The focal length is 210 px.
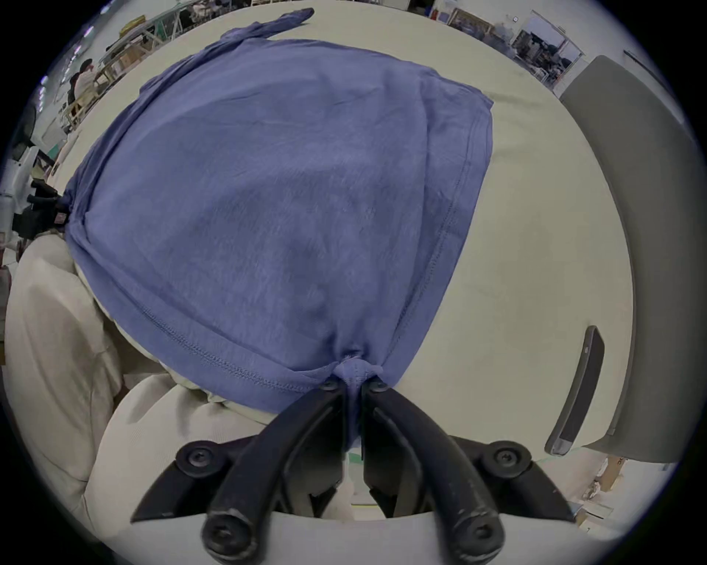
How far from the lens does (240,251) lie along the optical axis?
29.4cm

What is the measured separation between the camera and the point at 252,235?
11.77 inches

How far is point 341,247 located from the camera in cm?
31.3

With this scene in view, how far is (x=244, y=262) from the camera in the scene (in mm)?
294

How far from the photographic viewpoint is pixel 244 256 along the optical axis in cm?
29.4

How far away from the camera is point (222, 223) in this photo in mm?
294

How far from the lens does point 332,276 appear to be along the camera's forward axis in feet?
1.019

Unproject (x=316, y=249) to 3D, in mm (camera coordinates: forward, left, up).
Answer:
(313, 56, 51)

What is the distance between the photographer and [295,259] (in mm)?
315

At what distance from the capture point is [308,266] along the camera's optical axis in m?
0.314
